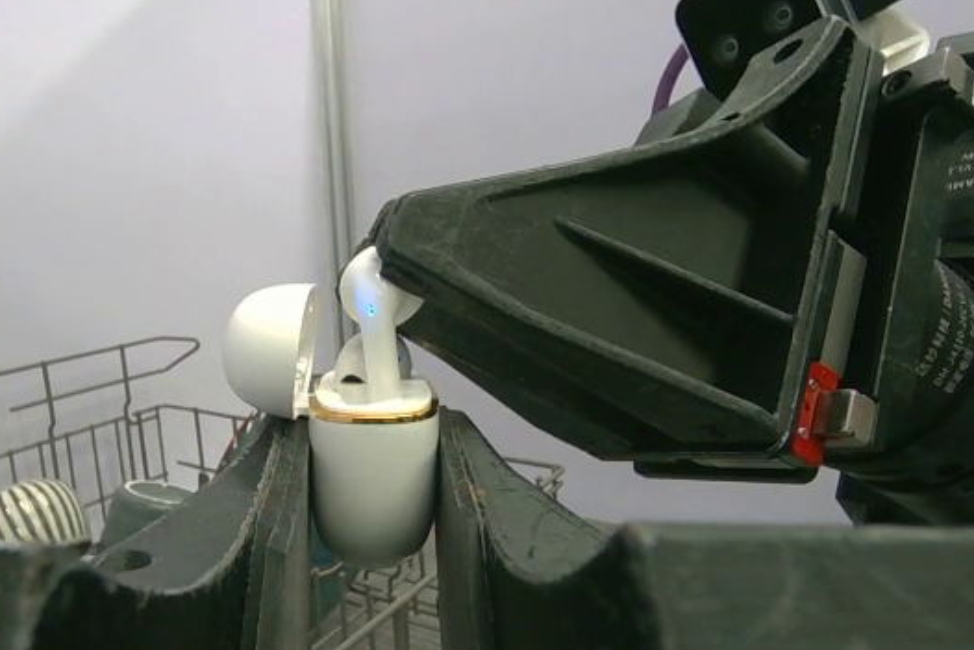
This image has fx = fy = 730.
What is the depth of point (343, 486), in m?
0.119
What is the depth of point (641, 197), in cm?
14.2
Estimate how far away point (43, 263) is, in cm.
72.0
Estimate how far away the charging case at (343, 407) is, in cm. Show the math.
True span ≈ 5.1 cm
Edges: (273, 287), (423, 543)
Span in pixels = √((423 − 273)² + (543 − 287)²) = 297 px
Distance from the camera = focal length × true span ÷ span in pixels = 730 × 5.1 ÷ 297 = 12.5 cm
